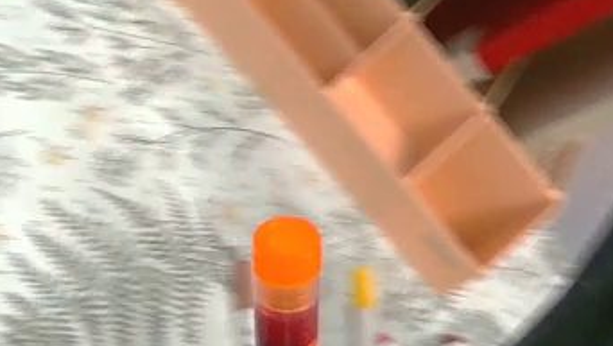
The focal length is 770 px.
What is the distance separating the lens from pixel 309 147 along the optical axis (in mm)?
540

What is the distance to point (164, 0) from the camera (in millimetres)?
526

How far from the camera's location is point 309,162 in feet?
1.760

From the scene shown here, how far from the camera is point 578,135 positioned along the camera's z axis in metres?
0.538

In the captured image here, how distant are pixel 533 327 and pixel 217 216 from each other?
10.48 inches

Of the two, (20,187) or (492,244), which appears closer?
(20,187)

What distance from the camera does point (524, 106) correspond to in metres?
0.572

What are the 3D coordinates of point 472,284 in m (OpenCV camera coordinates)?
(0.127, 0.086, 0.586)

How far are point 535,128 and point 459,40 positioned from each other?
3.25 inches

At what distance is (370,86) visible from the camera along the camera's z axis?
22.30 inches

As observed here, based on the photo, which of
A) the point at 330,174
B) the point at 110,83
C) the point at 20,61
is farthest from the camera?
the point at 330,174

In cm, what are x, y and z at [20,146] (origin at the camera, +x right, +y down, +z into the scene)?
(-14.7, -1.3, 39.8)

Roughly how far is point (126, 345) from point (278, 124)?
211 millimetres

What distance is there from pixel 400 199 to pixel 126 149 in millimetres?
188

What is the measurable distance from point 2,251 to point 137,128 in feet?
0.396

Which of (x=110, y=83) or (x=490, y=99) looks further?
(x=490, y=99)

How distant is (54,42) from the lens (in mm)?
448

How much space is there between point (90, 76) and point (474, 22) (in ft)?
0.903

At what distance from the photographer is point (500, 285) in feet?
1.992

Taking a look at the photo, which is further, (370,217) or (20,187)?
(370,217)

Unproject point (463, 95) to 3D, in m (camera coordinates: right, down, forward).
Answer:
(0.106, -0.051, 0.535)

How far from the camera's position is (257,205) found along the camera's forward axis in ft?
1.586

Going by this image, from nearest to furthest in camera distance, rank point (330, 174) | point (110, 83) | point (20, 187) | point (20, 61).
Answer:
point (20, 187), point (20, 61), point (110, 83), point (330, 174)
